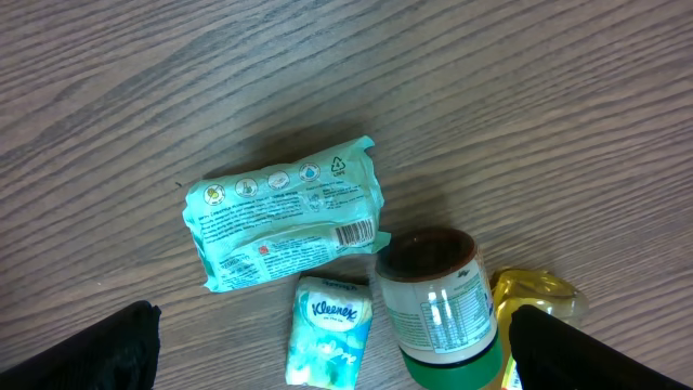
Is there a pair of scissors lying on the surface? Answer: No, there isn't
How much is the distance from pixel (250, 89) to the Kleenex pack at (330, 329)? No need to be exact. Tell me briefly. Answer: I get 16 cm.
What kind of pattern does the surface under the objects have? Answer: Wood grain
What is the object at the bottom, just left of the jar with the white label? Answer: A pack of Kleenex tissues
I need the actual distance from pixel (102, 202) to the teal wipes pack at (284, 229), not the on-screen one. No need to be exact. Tell me briefly. Answer: 12 cm
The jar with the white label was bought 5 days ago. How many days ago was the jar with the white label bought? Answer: The jar was bought 5 days ago.
What's the camera depth reading for the Kleenex pack at (330, 329)? No need to be exact. Tell me briefly. Answer: Roughly 23 cm.
